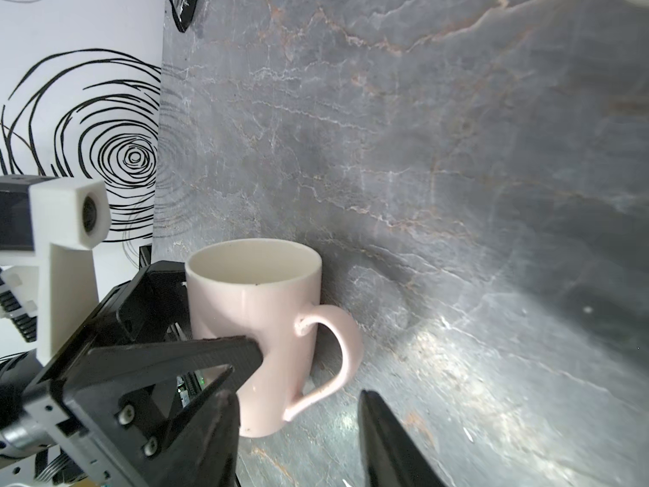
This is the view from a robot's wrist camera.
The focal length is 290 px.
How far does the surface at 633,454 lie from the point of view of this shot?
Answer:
~4.0 in.
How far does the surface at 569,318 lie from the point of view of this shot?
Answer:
~4.3 in.
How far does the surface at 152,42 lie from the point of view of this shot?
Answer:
~16.2 in.
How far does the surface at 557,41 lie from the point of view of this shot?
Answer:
~4.0 in.
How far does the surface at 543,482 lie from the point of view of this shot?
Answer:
~4.7 in.
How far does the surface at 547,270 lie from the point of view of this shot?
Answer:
~4.4 in.
